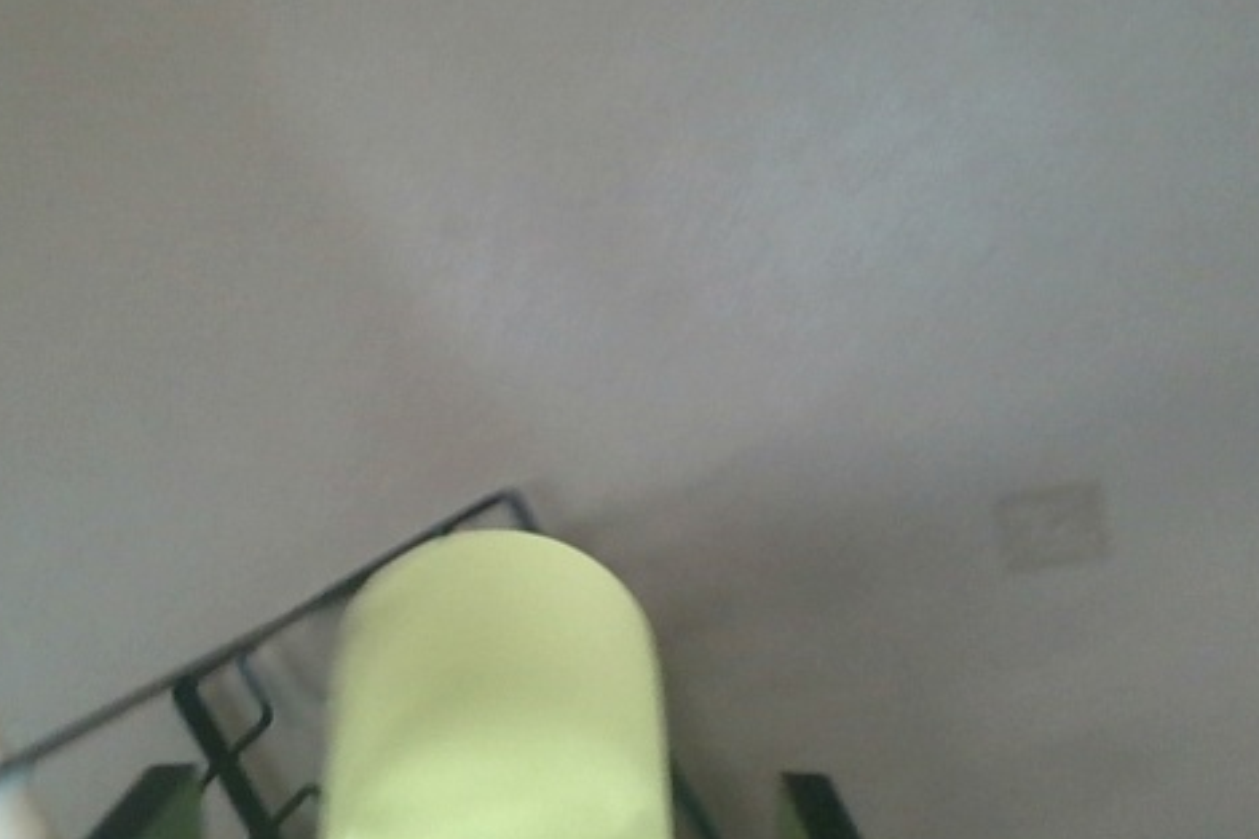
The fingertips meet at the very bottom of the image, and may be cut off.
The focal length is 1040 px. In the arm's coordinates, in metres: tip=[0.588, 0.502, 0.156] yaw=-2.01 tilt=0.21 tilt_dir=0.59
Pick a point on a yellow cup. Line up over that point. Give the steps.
Yellow cup: pixel (494, 781)
Where the gripper would land: (499, 797)
Error right in the image ≈ -0.001 m
Error up in the image ≈ 0.003 m
Image right, in the arm's axes = (cos(yaw), sin(yaw)) = (cos(-2.01), sin(-2.01)) = (-0.425, -0.905)
Image up, in the arm's axes = (-sin(yaw), cos(yaw)) = (0.905, -0.425)
Move = error right × image right + error up × image up = -0.001 × (-0.425, -0.905) + 0.003 × (0.905, -0.425) = (0.003, 0.000) m
Target = tip + move = (0.588, 0.502) + (0.003, 0.000) = (0.591, 0.502) m
Distance to move = √(0.003² + 0.000²) = 0.003 m
Lined up to begin with (within 0.02 m)? 0.003 < 0.02, so yes
